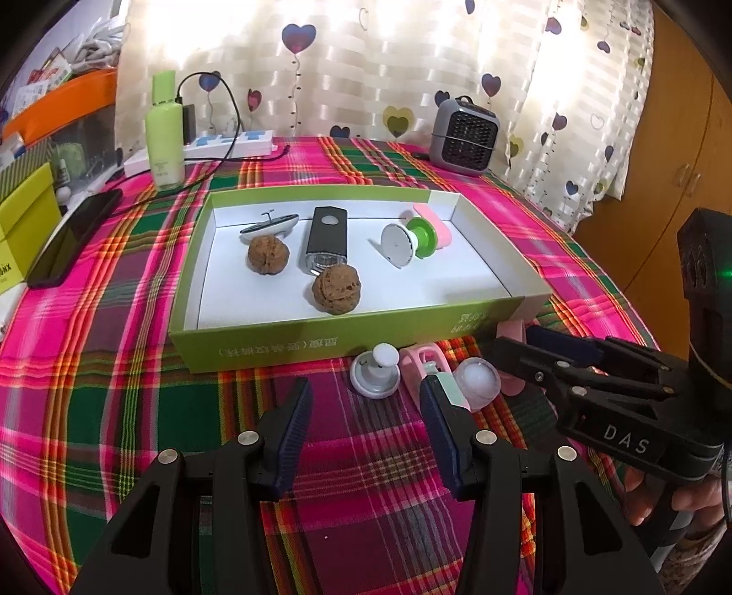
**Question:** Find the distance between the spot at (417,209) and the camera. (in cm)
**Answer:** Depth: 23.6 centimeters.

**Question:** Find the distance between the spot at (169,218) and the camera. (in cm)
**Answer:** Depth: 22.0 centimeters.

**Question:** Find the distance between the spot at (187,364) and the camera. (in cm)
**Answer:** Depth: 12.0 centimeters.

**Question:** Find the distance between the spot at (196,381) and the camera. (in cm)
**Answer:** Depth: 12.7 centimeters.

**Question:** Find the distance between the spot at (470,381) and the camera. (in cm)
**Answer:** Depth: 13.5 centimeters.

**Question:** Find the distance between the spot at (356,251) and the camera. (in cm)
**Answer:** Depth: 21.9 centimeters.

